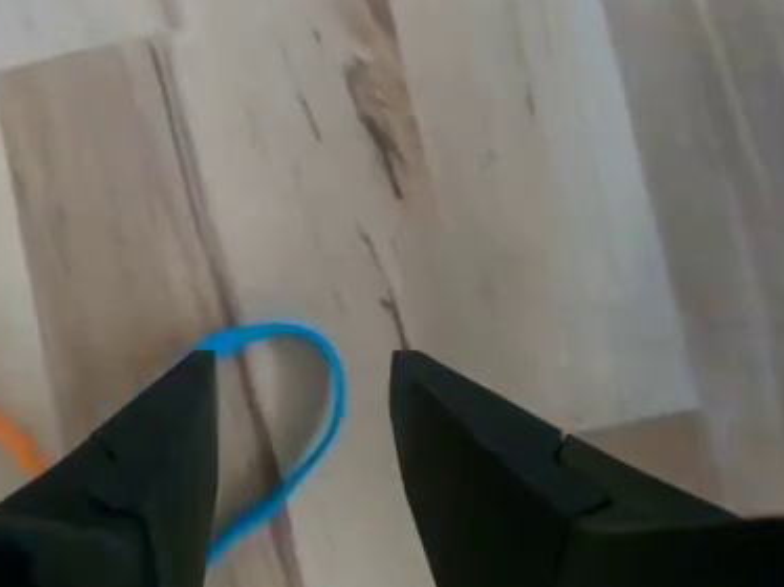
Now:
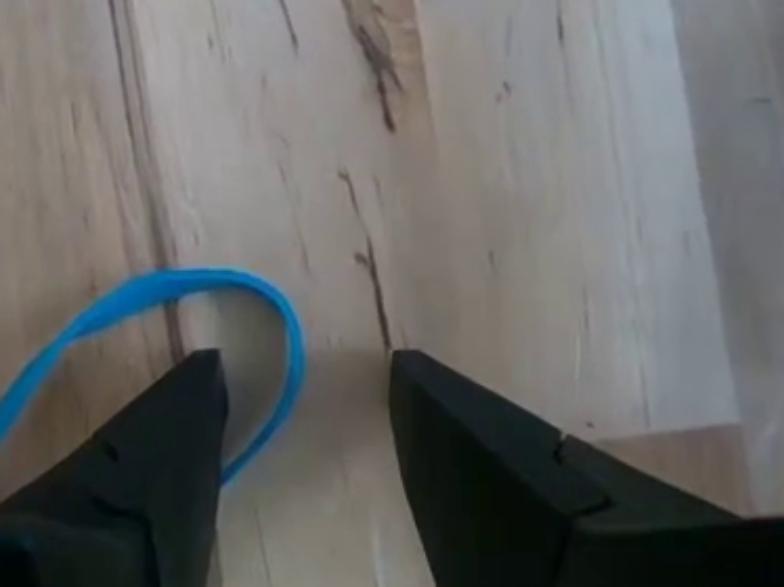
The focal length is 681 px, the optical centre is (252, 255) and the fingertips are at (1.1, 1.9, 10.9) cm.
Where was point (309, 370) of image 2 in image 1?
[350, 391]
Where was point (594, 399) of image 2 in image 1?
[579, 397]
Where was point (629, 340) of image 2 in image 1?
[606, 347]
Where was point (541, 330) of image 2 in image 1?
[532, 344]
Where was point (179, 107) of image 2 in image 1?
[231, 197]
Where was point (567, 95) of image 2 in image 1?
[539, 157]
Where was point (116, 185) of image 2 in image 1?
[187, 261]
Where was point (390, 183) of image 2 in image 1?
[403, 242]
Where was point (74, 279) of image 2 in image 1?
[161, 337]
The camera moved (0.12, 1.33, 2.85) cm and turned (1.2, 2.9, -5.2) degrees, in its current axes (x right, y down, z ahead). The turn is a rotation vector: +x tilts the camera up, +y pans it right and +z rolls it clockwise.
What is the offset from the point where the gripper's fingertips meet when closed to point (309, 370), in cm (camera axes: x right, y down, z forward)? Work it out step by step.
Same point in image 1: (350, 391)
Lens distortion: small
Without the rotation = (350, 391) rotated by (-1.2, -2.9, 5.2) degrees = (302, 412)
Disparity in y = 412 - 370 = 42 px
Pixels from centre = 412 - 255 = 157 px
Depth = (focal length * move down - pixels from centre * move ahead) / disparity = (681 * 1.33 - 157 * 2.85) / 42 = (905.73 - 447.45) / 42 = 458.28 / 42 = 10.9 cm
Right of the camera = (x - centre x) * depth / focal length = (309 - 252) * 10.9 / 681 = 0.9 cm
Down from the camera = (y - centre y) * depth / focal length = (370 - 255) * 10.9 / 681 = 1.8 cm
Offset = (right, down, depth) - fingertips = (0.9, 1.8, 10.9) - (1.1, 1.9, 10.9) = (-0.2, -0.1, 0.0) cm
Between the fingers? yes
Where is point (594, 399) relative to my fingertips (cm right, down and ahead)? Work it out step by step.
Same point in image 1: (579, 397)
Lens distortion: small
Without the rotation = (579, 397) rotated by (-1.2, -2.9, 5.2) degrees = (525, 436)
Disparity in x = 525 - 594 = -69 px
Pixels from centre = 525 - 252 = 273 px
Depth = (focal length * move right - pixels from centre * move ahead) / disparity = (681 * 0.12 - 273 * 2.85) / (-69) = (81.72 - 778.05) / (-69) = -696.33 / (-69) = 10.1 cm
Right of the camera = (x - centre x) * depth / focal length = (594 - 252) * 10.1 / 681 = 5.1 cm
Down from the camera = (y - centre y) * depth / focal length = (399 - 255) * 10.1 / 681 = 2.1 cm
Offset = (right, down, depth) - fingertips = (5.1, 2.1, 10.1) - (1.1, 1.9, 10.9) = (4.0, 0.2, -0.8) cm
Between the fingers? maybe
